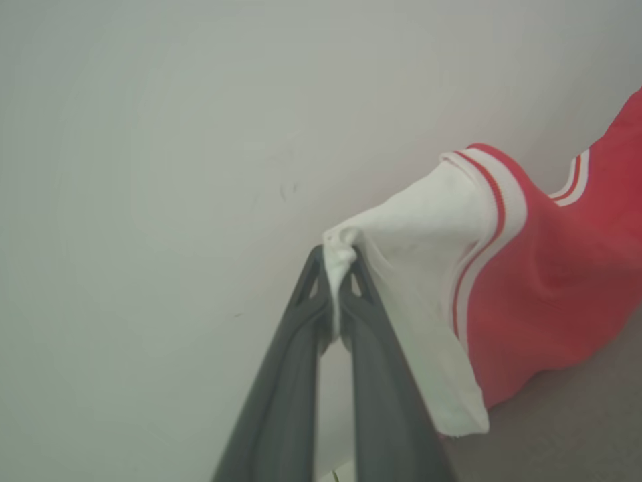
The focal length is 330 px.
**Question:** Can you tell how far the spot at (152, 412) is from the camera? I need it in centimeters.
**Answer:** 41.4 cm

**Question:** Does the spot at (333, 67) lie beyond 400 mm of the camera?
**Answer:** no

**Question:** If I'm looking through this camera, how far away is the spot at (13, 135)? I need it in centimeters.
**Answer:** 25.7 cm

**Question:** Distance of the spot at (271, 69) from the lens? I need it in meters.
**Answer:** 0.263 m

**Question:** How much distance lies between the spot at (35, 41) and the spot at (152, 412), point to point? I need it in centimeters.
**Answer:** 39.1 cm

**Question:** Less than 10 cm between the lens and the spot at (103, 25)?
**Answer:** no

